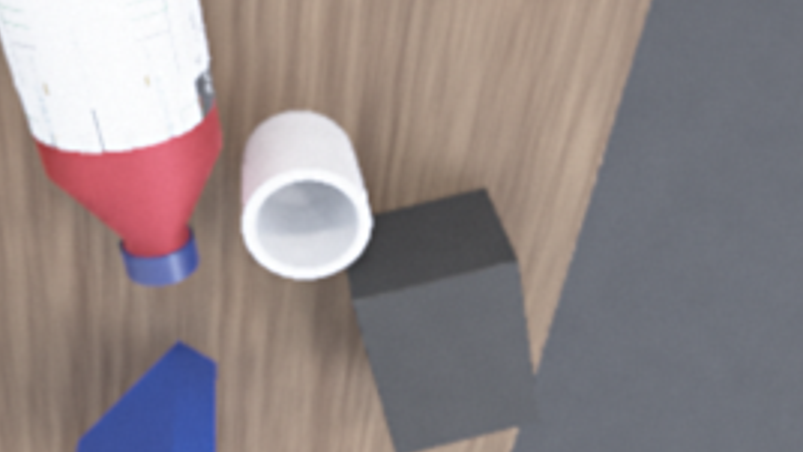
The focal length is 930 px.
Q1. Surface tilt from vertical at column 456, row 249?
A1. 0 degrees

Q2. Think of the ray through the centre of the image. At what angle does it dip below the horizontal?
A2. 57 degrees

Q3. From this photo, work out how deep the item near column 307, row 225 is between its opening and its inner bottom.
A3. 50 mm

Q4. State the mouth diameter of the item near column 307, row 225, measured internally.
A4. 42 mm

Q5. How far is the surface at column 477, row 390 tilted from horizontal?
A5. 0 degrees

